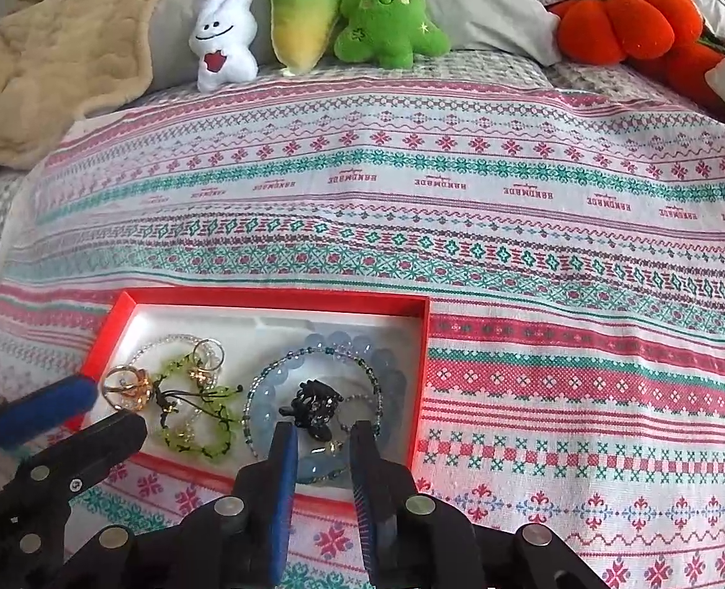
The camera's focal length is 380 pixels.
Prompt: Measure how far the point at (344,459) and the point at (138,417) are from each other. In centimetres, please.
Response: About 8.1 cm.

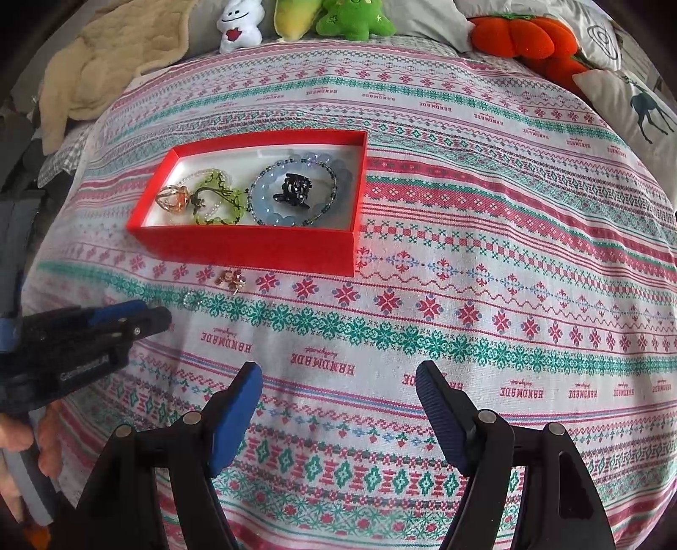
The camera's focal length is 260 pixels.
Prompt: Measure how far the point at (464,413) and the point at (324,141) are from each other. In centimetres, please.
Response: About 19.1 cm.

